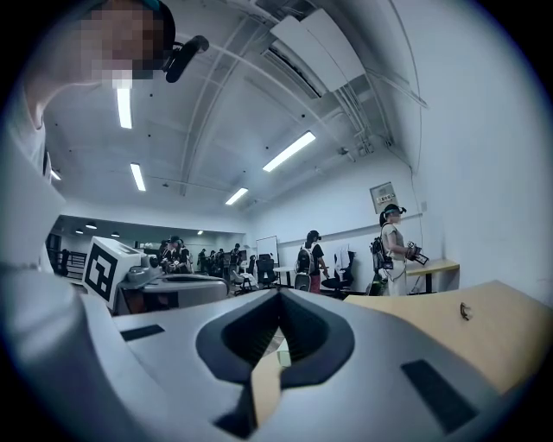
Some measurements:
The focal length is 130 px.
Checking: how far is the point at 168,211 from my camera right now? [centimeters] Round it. Estimated at 389 centimeters.
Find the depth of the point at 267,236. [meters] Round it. It's 4.86 meters away.
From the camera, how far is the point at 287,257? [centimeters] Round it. It's about 403 centimeters away.
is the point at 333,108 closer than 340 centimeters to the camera yes
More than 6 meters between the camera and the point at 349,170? no
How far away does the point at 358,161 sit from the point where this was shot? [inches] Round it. Approximately 102 inches.
